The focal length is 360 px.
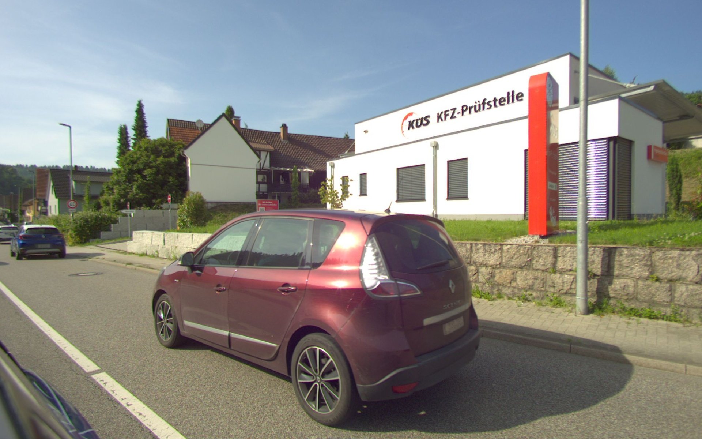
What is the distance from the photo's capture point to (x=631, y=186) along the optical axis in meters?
10.4

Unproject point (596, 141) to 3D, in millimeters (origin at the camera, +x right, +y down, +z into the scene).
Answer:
(6887, -2046, 10005)

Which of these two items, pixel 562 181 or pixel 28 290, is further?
pixel 562 181

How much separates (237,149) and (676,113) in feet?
96.1

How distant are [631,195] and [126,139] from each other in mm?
55443

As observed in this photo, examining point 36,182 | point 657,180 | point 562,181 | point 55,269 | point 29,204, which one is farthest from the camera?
point 29,204

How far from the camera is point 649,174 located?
11113mm

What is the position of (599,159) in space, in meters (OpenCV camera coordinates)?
(6.91, -1.56, 9.94)

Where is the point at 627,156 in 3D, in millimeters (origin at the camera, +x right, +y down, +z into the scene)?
(8059, -1725, 10412)

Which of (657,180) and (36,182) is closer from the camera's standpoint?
(657,180)

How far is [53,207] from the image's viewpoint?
173 ft

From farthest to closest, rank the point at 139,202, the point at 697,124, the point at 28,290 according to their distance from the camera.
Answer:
the point at 139,202 → the point at 697,124 → the point at 28,290

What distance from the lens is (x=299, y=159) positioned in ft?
135

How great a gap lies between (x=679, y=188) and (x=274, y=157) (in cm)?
3494

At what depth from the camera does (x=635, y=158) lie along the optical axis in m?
10.3

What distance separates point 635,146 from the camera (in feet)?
33.9

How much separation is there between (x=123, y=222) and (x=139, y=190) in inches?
139

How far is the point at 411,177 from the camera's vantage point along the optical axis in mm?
15473

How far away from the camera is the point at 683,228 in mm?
6240

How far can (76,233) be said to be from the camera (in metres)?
24.9

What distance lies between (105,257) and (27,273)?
210 inches

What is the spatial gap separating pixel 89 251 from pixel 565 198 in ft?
82.7
